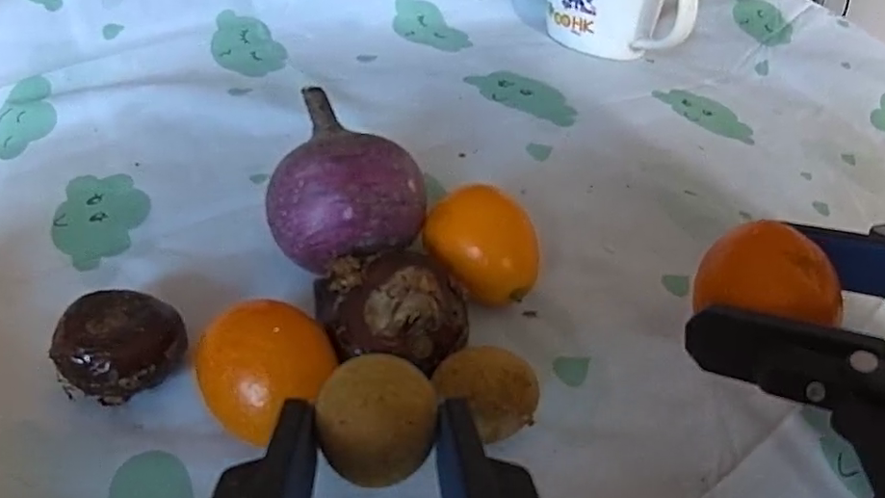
[INFO] the small brown-yellow fruit at (373, 402) width: 2.3cm
[INFO] the purple turnip at (346, 194) / the stem at (325, 119) distance: 3.4cm
